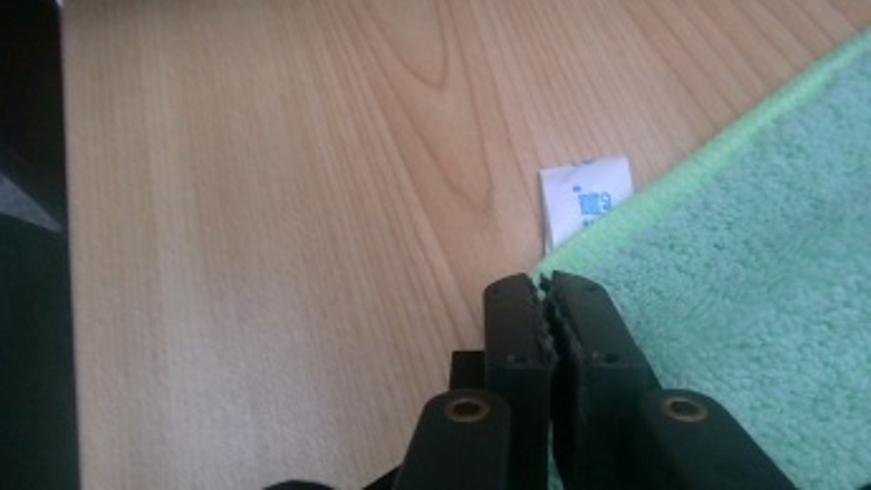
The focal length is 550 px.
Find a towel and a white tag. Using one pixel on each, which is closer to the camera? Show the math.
Towel: pixel (809, 268), depth ≈ 9.6 cm
White tag: pixel (586, 188), depth ≈ 12.9 cm
Compare the depths: 9.6 < 12.9
Closer: towel
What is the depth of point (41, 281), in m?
0.142
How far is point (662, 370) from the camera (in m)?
0.093
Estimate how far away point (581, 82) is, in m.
0.141
